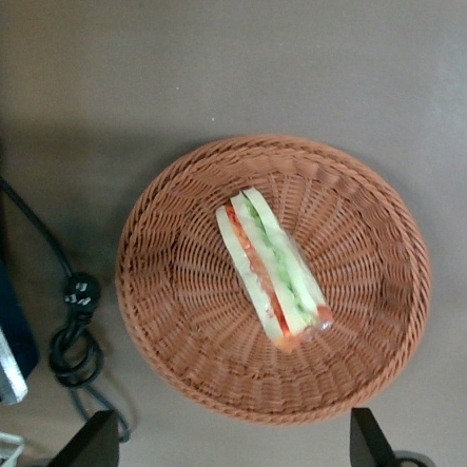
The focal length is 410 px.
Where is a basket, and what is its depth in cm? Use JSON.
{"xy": [175, 312], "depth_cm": 43.4}
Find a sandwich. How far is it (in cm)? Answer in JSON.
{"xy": [271, 269], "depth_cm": 32.7}
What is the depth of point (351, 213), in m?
0.395
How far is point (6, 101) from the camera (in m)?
0.394
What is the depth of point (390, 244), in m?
0.381
